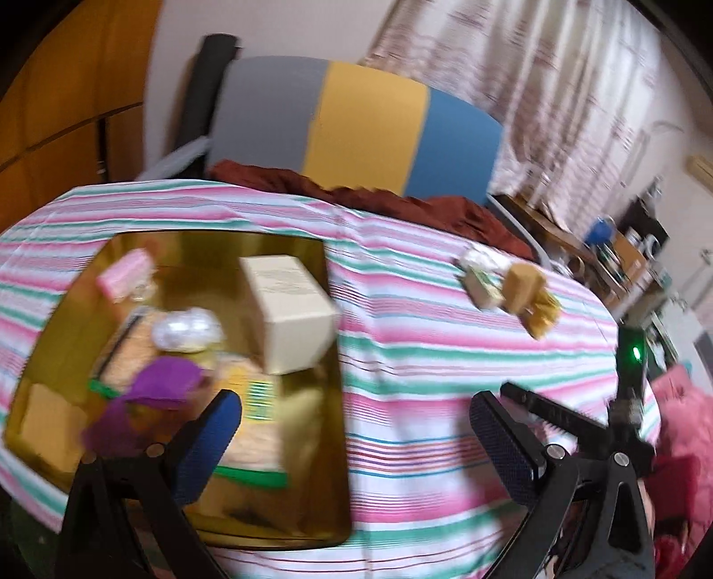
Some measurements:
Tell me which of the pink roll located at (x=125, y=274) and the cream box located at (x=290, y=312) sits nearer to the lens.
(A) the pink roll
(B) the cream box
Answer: B
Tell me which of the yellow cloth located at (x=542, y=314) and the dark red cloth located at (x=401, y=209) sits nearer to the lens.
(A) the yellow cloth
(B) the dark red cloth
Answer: A
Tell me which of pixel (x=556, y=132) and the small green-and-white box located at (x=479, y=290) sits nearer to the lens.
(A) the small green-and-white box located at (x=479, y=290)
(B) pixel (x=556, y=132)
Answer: A
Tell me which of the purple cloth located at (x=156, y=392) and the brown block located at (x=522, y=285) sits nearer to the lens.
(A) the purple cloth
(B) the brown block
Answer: A
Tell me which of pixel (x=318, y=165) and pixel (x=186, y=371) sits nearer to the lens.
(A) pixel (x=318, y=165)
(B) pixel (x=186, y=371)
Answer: B
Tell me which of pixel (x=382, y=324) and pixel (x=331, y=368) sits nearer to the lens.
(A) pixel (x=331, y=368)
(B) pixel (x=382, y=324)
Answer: A
